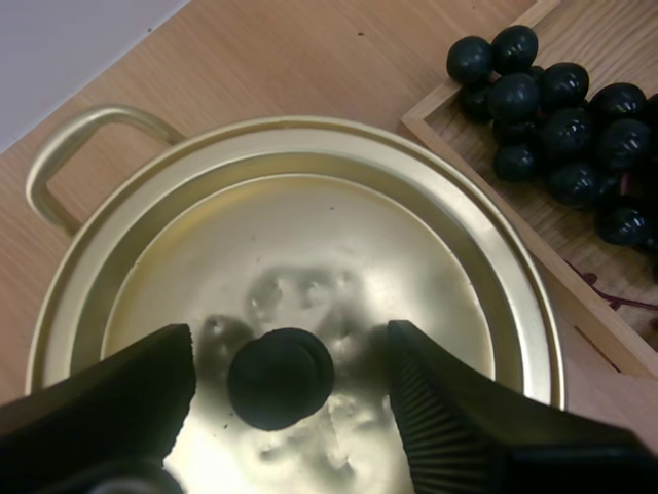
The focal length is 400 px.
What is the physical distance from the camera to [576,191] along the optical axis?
163 mm

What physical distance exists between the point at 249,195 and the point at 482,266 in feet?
0.273

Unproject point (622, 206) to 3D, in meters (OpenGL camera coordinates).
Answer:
(0.120, 0.017, -0.166)

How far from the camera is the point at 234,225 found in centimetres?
13.9

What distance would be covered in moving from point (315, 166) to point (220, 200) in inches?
1.40

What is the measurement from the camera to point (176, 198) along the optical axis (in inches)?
5.48

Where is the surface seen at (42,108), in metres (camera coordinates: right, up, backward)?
(-0.170, 0.080, -0.229)

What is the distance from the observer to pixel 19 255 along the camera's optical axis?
21.8 centimetres

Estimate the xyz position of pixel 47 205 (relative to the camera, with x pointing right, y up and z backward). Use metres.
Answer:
(-0.097, 0.014, -0.132)

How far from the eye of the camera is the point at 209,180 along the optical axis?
0.140m

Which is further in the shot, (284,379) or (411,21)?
(411,21)

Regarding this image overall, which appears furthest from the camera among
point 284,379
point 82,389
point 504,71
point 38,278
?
point 38,278

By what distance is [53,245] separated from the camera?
0.218 m

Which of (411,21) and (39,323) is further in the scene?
(411,21)

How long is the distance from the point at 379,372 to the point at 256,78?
0.179 meters

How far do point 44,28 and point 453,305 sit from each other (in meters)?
0.281

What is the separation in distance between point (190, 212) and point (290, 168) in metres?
0.039

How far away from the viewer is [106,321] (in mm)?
137

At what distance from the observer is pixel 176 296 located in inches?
5.36

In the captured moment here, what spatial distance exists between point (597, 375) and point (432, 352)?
0.145 meters

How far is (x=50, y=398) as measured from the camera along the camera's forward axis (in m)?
0.074

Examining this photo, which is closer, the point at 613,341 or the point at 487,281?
the point at 487,281

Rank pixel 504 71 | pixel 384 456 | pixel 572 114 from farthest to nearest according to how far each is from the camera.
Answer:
pixel 504 71
pixel 572 114
pixel 384 456
